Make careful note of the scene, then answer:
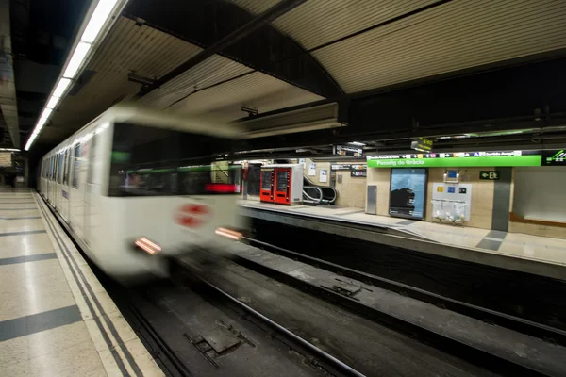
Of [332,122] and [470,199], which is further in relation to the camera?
[470,199]

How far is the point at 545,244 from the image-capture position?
736 cm

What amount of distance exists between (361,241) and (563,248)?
5154 mm

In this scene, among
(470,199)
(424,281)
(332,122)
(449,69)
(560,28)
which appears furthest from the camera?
(470,199)

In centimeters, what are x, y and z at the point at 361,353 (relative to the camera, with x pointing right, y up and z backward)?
(103, -216, -343)

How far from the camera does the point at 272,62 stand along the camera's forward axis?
400 cm

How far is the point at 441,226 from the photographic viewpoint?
9719 millimetres

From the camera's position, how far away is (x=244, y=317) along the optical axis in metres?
3.94

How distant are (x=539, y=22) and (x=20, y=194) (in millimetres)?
22986

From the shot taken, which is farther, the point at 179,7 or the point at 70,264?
the point at 70,264

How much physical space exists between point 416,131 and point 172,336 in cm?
503

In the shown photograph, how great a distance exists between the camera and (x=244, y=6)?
3.32 m

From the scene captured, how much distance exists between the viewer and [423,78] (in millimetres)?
4270

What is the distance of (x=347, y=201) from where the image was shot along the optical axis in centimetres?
1450

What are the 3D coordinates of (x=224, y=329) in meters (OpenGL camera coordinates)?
(-0.81, -1.93, -3.60)

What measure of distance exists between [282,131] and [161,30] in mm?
3940

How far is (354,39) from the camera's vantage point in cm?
377

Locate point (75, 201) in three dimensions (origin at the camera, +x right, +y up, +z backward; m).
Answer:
(-3.85, -0.24, -4.88)

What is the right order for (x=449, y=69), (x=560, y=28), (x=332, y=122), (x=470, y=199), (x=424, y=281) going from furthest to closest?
(x=470, y=199) > (x=424, y=281) > (x=332, y=122) > (x=449, y=69) > (x=560, y=28)

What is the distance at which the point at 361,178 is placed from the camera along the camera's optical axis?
1382cm

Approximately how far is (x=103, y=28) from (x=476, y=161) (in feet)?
35.9

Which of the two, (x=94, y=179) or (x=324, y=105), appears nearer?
(x=94, y=179)

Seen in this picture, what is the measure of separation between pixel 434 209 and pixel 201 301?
31.5 feet
